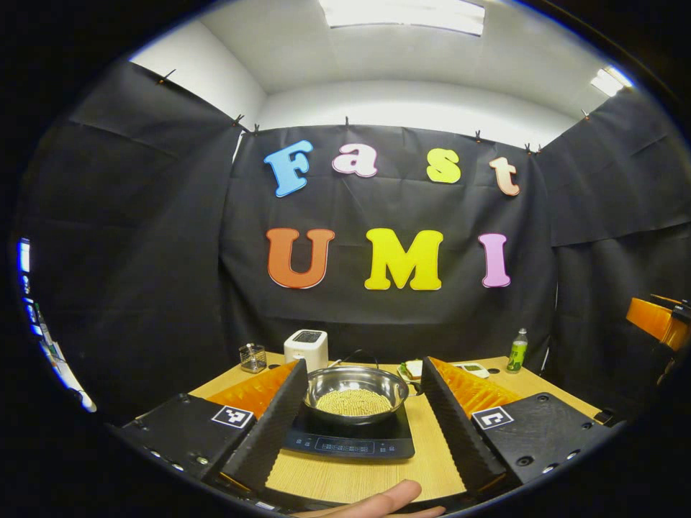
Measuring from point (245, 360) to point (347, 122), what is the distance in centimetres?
143.6

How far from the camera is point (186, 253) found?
0.83m

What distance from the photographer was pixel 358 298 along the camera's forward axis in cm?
100.9

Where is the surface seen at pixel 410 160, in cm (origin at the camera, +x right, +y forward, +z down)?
(33.5, 109.5, -60.3)

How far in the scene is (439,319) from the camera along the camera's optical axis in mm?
971

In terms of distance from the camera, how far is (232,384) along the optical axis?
0.56m

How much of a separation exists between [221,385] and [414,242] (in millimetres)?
1023

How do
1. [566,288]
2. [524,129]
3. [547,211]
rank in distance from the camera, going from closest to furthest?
[566,288]
[547,211]
[524,129]

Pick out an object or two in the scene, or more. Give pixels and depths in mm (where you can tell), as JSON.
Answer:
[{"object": "induction cooktop", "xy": [350, 436], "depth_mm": 328}, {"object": "table", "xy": [352, 475]}, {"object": "pot", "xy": [357, 391], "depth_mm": 523}]

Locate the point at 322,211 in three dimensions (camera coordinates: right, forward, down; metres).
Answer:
(-0.112, 1.081, -0.260)

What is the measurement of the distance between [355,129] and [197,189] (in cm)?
92.8

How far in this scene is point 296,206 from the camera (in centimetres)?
108.8

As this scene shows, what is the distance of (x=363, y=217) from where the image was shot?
1065 mm

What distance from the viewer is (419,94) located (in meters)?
1.39

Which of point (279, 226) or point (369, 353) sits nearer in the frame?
point (369, 353)

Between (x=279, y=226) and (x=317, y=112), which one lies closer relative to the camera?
(x=279, y=226)

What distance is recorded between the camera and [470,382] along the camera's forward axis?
0.310ft

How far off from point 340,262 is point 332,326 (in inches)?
13.00
